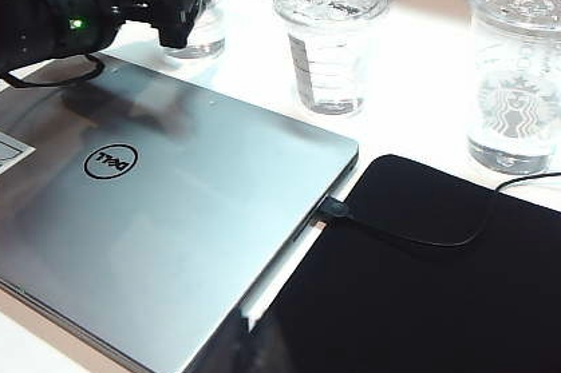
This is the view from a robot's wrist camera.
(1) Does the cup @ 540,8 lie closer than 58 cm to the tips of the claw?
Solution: yes
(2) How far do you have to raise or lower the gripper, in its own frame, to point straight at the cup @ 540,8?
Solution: down by 7.5 cm
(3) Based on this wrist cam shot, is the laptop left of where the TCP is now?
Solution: yes
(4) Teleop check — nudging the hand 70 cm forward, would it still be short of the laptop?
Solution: no
